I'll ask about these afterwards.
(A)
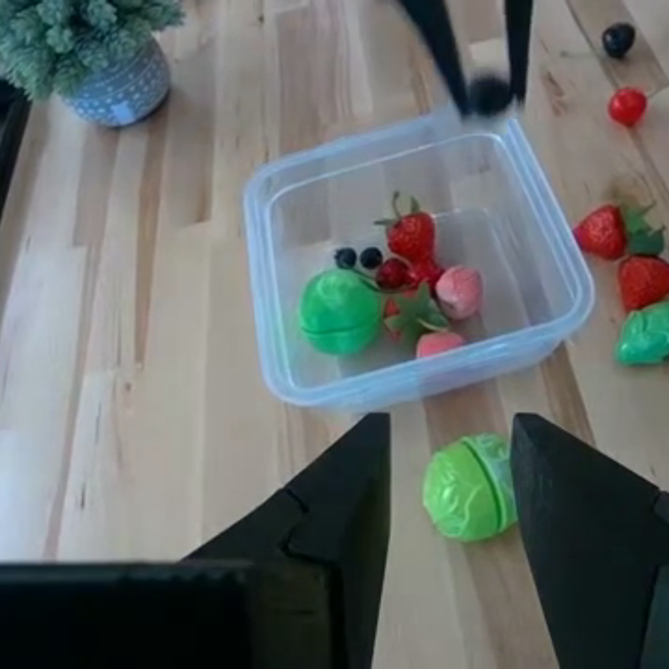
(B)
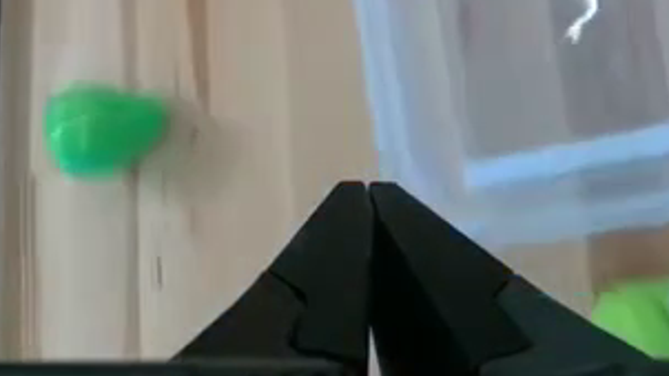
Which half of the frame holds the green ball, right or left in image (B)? left
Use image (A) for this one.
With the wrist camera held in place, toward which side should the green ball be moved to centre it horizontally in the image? left
